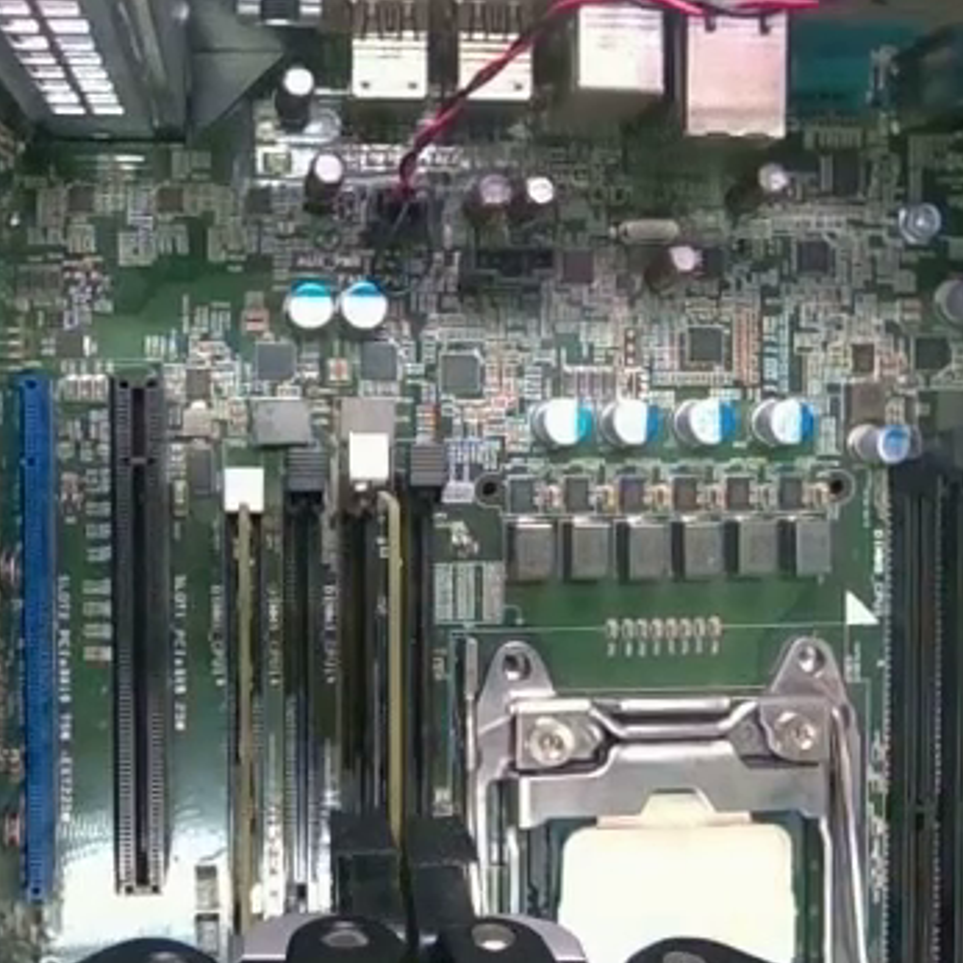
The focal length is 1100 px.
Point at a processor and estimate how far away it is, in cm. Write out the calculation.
Position in the image: (678, 883)
Opposite edges: (562, 893), (794, 874)
Span in the image = sqrt((794 - 562)^2 + (893 - 874)^2) = 233 px
True span: about 4.3 cm
Depth = focal length * true span / span in the image = 1100 * 4.3 / 233 = 20.3 cm
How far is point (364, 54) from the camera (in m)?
0.184
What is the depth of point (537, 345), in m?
0.202
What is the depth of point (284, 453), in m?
0.199
